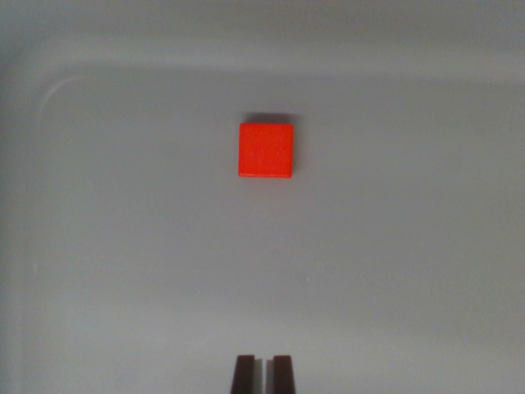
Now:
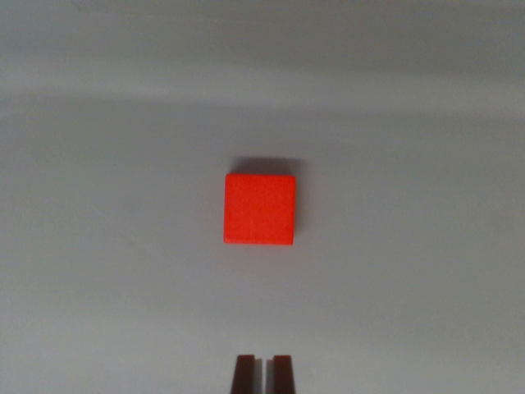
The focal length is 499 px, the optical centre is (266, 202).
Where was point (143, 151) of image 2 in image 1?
[177, 108]
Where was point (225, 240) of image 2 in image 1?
[240, 174]
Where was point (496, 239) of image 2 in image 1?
[450, 175]
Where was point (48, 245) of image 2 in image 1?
[104, 181]
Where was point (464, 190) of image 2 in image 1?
[424, 137]
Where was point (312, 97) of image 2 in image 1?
[306, 65]
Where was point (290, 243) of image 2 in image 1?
[289, 176]
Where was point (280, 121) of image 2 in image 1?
[282, 84]
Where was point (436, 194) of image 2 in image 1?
[403, 141]
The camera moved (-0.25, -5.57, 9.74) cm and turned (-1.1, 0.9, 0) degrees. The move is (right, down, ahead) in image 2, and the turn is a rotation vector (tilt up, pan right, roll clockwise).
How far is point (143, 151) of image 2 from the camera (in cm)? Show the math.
Same point in image 1: (177, 108)
Lens distortion: small
With the camera's turn undone = (177, 108) rotated by (1.1, -0.9, 0) degrees = (169, 98)
Shift in y = 98 − 151 = -53 px
Pixels from centre = 98 − 202 = -104 px
Depth = (focal length × move down − pixels from centre × move ahead) / shift = (499 × (-5.57) − (-104) × 9.74) / (-53) = (-2779.43 − (-1012.96)) / (-53) = -1766.47 / (-53) = 33.3 cm
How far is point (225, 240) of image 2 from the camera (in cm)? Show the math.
Same point in image 1: (240, 174)
Lens distortion: small
With the camera's turn undone = (240, 174) rotated by (1.1, -0.9, 0) degrees = (232, 164)
Shift in y = 164 − 240 = -76 px
Pixels from centre = 164 − 202 = -38 px
Depth = (focal length × move down − pixels from centre × move ahead) / shift = (499 × (-5.57) − (-38) × 9.74) / (-76) = (-2779.43 − (-370.12)) / (-76) = -2409.31 / (-76) = 31.7 cm
